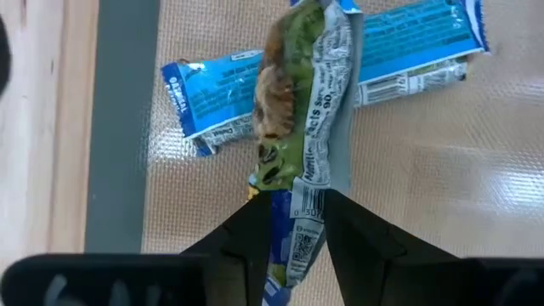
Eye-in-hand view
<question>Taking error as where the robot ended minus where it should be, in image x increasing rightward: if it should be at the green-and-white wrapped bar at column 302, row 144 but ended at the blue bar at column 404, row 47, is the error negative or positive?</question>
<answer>Positive.</answer>
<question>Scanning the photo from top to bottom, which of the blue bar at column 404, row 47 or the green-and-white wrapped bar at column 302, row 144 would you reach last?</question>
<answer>The green-and-white wrapped bar.</answer>
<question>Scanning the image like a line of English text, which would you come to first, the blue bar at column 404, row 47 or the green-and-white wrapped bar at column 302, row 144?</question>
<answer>The green-and-white wrapped bar.</answer>
